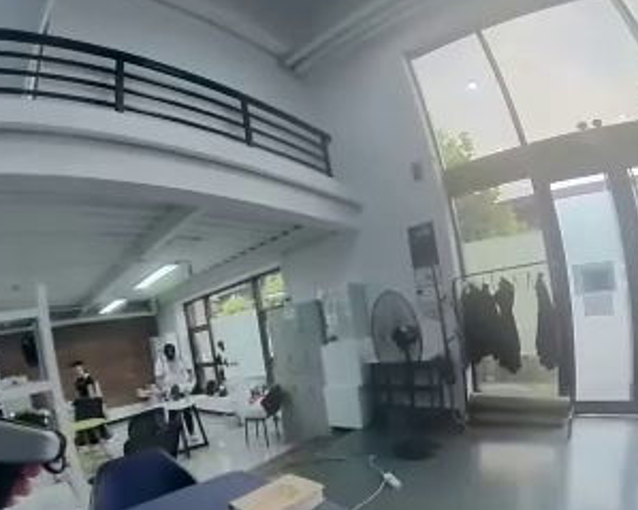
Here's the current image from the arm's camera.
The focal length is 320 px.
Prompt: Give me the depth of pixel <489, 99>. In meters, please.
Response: Close to 3.574 m.

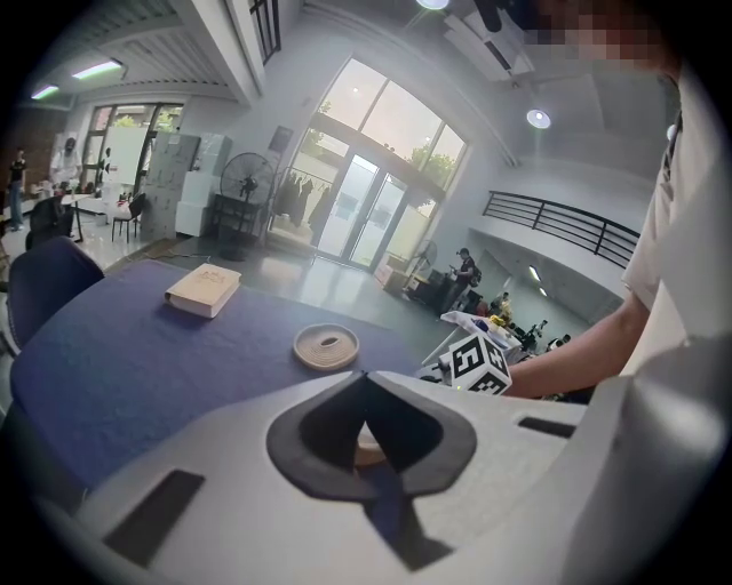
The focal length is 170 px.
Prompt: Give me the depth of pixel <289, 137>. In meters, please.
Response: Close to 2.256 m.

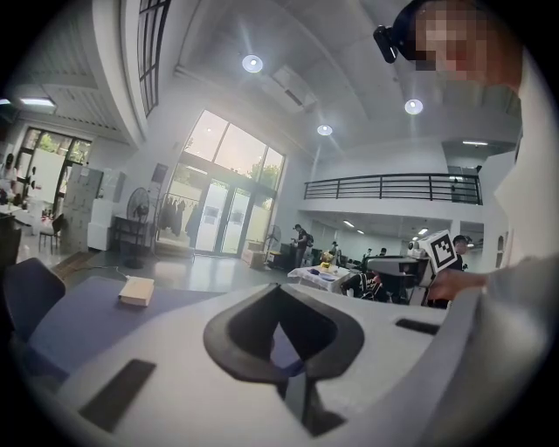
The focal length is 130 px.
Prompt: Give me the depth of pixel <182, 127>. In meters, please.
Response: Close to 2.608 m.

